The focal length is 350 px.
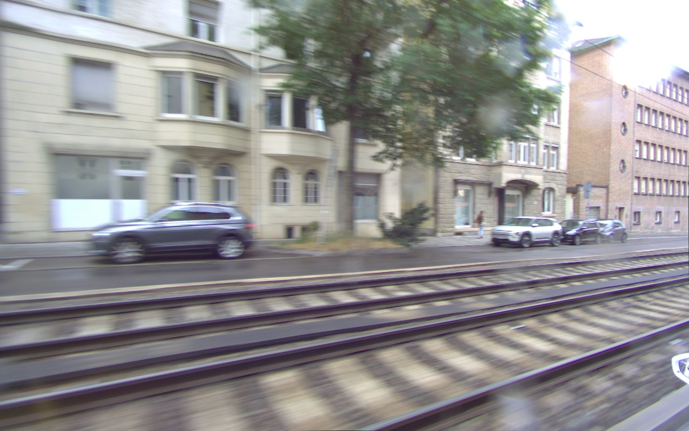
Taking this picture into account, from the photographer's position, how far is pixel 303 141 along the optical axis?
1631 cm

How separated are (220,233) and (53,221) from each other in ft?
22.0

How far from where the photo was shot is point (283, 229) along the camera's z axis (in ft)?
54.8

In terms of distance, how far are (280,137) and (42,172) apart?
855cm

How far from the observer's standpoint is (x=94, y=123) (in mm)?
12673

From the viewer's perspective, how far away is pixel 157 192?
45.3ft

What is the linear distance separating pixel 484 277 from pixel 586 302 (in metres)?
2.61

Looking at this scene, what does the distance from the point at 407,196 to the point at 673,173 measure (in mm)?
36457

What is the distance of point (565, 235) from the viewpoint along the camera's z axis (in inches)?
821

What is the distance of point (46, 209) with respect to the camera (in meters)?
12.1

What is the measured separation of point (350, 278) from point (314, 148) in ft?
32.2

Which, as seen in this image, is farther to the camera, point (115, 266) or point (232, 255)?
point (232, 255)

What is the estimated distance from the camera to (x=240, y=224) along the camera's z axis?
429 inches

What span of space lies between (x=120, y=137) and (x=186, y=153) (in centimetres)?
228

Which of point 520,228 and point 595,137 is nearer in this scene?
point 520,228

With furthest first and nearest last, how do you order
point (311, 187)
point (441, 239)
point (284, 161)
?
point (441, 239), point (311, 187), point (284, 161)

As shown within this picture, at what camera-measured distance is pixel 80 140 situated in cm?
1248

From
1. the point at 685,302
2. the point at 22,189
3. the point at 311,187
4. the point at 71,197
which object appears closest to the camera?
the point at 685,302

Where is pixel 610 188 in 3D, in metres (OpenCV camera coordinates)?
(24.28, -2.58, 32.51)

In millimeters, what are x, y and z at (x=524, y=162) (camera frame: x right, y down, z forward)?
(12162, -3696, 24265)

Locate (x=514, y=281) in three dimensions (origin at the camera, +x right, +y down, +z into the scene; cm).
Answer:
(370, 135, 784)

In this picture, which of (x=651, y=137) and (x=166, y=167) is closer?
(x=166, y=167)

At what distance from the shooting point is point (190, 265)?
9654 mm
